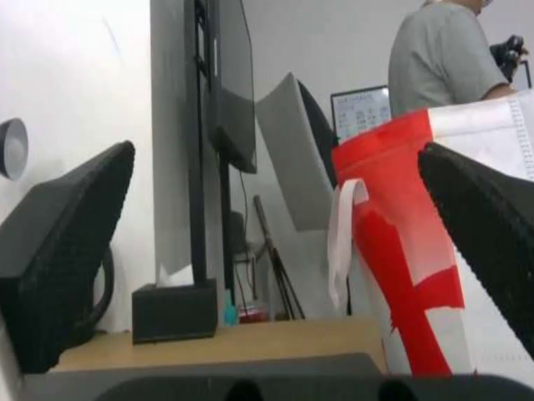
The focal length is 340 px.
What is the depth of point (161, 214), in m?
1.059
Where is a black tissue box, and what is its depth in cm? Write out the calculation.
Pixel: (179, 312)
Opposite edges: (132, 315), (217, 308)
Span in pixels = sqrt((217 - 132)**2 + (315 - 308)**2) = 85 px
Real span ~ 21.2 cm
Depth = focal length * real span / span in pixels = 340 * 21.2 / 85 = 84.8 cm
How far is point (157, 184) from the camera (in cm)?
104.3
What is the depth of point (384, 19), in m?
3.421
